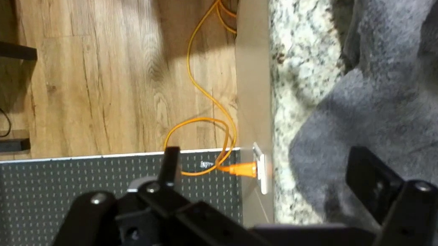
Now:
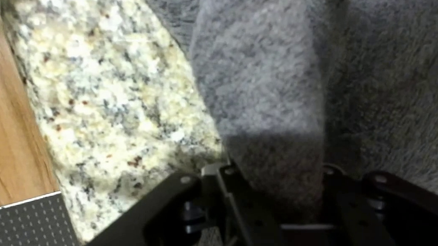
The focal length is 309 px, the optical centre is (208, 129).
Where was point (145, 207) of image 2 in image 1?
on the gripper
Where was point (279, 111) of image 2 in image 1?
out of view
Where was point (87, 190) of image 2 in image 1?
[294, 7]
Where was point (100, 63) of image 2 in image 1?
out of view
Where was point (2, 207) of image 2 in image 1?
[103, 156]
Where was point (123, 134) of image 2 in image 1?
out of view
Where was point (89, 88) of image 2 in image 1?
out of view
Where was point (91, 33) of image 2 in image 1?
out of view
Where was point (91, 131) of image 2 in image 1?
out of view
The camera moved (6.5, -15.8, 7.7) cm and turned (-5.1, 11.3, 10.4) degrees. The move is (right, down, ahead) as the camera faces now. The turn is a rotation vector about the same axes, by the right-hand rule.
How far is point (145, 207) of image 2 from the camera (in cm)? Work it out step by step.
Match in image 1: it moves with the camera, so can't triangulate
Estimated depth ≈ 10.3 cm
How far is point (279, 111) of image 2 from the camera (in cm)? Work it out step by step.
Match in image 1: out of view, so can't triangulate
Estimated depth ≈ 10.8 cm
